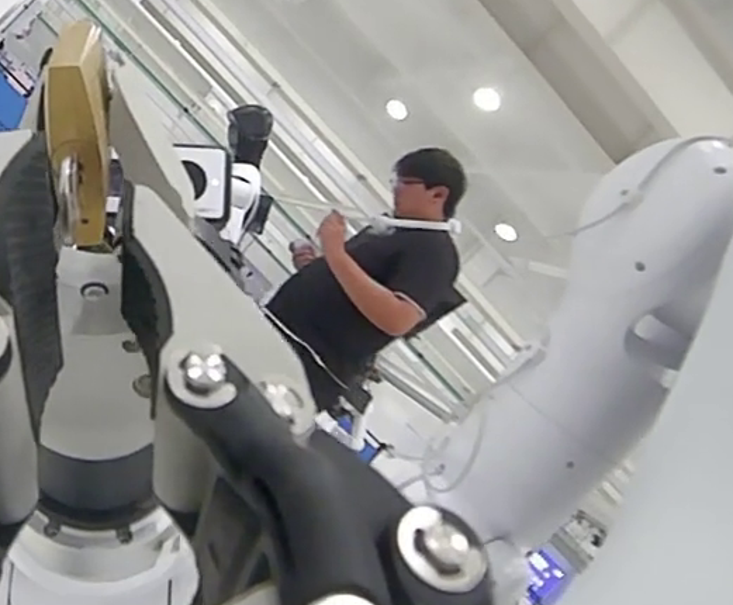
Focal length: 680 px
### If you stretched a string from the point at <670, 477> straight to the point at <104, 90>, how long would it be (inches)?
~14.0 inches

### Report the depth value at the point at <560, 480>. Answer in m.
~0.602 metres

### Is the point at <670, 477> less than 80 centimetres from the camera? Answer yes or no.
yes

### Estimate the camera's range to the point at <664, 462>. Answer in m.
~0.416 metres

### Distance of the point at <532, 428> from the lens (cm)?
~60.0 centimetres

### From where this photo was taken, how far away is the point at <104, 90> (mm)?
~146 millimetres

